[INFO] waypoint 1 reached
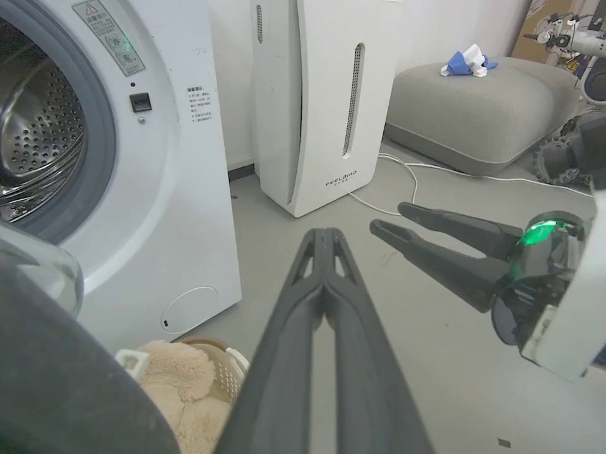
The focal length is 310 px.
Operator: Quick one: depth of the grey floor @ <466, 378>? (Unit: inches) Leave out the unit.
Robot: 24.1
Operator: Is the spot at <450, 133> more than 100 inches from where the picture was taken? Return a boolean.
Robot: false
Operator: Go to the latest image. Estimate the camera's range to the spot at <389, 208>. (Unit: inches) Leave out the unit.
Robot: 41.6
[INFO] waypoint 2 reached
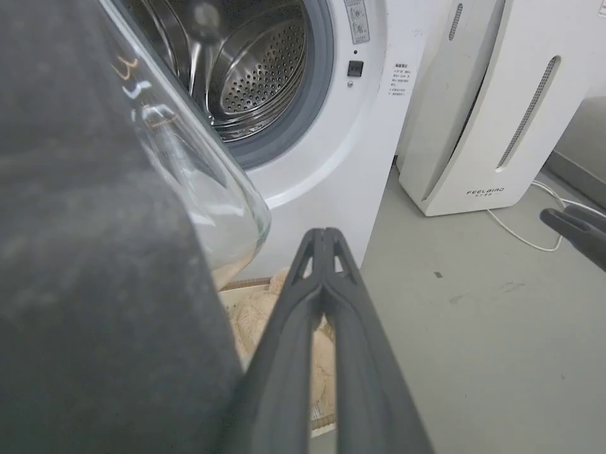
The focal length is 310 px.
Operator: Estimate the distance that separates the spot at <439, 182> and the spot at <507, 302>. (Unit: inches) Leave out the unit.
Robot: 14.4
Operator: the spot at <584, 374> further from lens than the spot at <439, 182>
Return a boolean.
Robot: false
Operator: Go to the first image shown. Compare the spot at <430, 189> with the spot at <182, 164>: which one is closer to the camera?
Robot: spot at <182, 164>
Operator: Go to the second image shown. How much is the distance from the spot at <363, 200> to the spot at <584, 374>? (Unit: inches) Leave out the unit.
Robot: 24.0
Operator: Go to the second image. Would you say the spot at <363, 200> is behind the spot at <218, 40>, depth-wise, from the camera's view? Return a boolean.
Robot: false
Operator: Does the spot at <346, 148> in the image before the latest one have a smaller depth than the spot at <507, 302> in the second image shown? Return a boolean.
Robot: false
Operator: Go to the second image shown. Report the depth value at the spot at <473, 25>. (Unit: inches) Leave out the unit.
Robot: 26.0
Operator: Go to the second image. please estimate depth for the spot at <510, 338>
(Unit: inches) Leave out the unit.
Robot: 25.9
